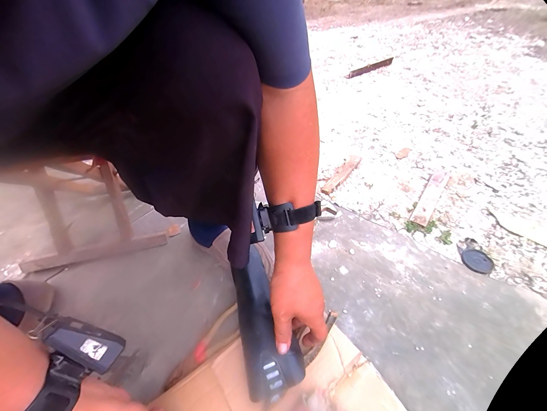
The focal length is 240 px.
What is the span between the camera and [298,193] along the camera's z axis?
0.294 metres

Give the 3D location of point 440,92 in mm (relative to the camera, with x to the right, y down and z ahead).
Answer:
(811, -550, 1141)

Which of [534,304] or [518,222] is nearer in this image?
[534,304]

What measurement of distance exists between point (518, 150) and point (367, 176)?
499 mm

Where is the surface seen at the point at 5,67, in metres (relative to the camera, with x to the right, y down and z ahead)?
(-0.144, -0.074, 0.127)

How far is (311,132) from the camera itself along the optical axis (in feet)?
0.919

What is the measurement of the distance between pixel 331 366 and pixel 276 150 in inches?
13.01

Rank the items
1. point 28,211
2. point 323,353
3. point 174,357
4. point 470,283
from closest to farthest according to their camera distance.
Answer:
1. point 323,353
2. point 174,357
3. point 470,283
4. point 28,211

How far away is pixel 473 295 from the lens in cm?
45.2

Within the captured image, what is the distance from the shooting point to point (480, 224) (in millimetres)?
574

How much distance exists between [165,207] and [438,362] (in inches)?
19.27

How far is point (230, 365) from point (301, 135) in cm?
35.9

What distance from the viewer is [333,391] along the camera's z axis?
0.342m

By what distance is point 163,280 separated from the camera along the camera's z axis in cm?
54.3

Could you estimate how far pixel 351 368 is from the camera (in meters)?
0.353

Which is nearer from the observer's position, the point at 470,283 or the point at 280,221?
the point at 280,221

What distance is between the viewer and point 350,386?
1.138 feet

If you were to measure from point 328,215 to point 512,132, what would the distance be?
763 millimetres

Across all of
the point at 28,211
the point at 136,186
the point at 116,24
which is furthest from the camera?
the point at 28,211

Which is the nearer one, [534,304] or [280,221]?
[280,221]

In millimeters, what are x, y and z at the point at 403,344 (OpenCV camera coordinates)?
(222, 238, 403)

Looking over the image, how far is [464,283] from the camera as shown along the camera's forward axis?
47.7 cm

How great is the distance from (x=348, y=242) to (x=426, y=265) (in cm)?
16.6
